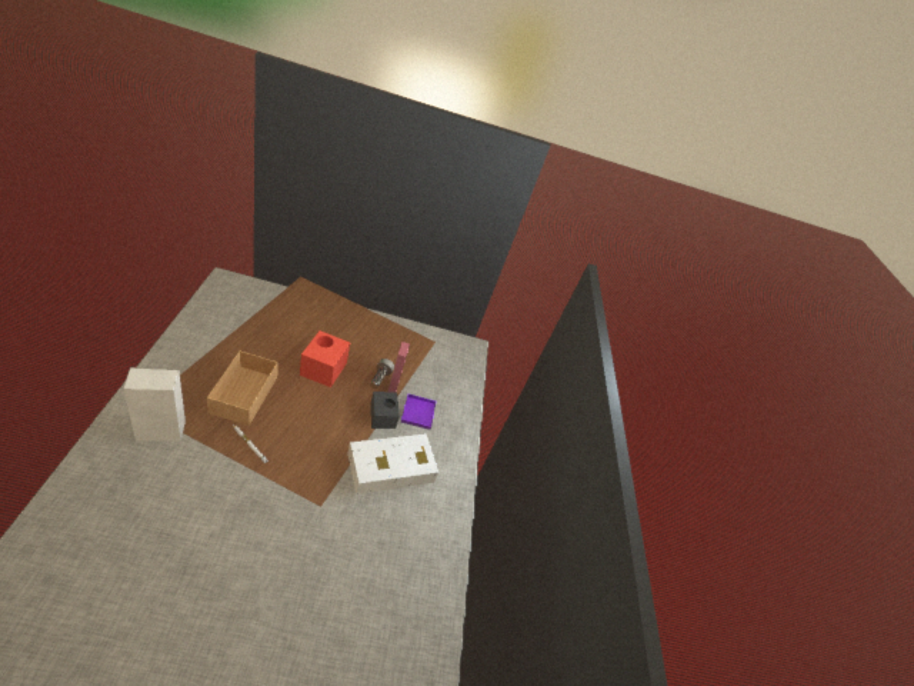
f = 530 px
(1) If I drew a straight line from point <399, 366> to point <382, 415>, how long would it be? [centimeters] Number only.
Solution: 10.6
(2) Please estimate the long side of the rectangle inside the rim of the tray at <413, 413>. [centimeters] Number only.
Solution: 7.1
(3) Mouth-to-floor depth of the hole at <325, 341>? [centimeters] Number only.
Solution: 3.0
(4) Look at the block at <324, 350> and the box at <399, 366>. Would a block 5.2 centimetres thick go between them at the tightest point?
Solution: yes
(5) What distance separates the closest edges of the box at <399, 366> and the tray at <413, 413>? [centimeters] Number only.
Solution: 2.5
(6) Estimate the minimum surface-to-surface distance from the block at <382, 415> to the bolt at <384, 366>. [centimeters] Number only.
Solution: 3.1
